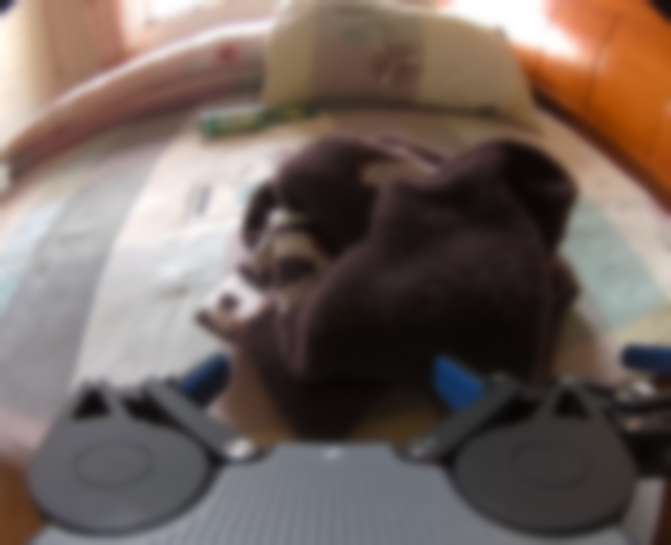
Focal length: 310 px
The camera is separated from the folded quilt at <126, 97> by 25.6 in.
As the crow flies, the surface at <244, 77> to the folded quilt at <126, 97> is 14.6 in.
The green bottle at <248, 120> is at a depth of 21.1 in.
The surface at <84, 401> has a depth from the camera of 2.6 in.
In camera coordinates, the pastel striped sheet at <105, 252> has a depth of 13.3 in.
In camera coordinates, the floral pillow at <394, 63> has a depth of 20.5 in.
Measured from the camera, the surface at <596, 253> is 12.1 in away.
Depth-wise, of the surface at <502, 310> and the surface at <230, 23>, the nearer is the surface at <502, 310>.
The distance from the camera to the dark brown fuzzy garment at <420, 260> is 6.3 in.
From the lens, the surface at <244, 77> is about 27.4 in away.
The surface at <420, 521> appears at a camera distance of 1.5 in.
